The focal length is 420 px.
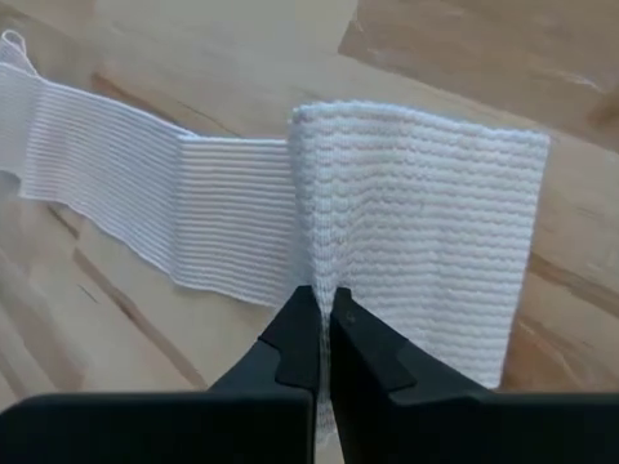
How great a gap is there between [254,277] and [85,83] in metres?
0.18

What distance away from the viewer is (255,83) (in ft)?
0.63

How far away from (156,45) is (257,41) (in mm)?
70

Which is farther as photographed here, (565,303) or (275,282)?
(275,282)

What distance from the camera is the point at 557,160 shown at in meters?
0.14

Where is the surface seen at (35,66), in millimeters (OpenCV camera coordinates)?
(-198, -120, 287)

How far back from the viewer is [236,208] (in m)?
0.20

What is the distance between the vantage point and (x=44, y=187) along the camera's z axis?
0.922 ft

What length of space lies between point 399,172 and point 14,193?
0.31 metres

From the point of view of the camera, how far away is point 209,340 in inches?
8.14

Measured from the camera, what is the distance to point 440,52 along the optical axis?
0.15 metres

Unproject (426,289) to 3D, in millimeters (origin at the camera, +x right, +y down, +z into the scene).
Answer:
(36, 18, 132)

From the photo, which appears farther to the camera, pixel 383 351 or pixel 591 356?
pixel 591 356

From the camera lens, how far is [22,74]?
0.923ft

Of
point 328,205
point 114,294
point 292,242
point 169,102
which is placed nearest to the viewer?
point 328,205

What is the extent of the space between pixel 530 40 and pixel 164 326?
20.7 centimetres

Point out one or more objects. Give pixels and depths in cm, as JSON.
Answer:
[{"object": "roll", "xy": [417, 219], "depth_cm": 12.5}]

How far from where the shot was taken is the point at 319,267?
0.10 meters
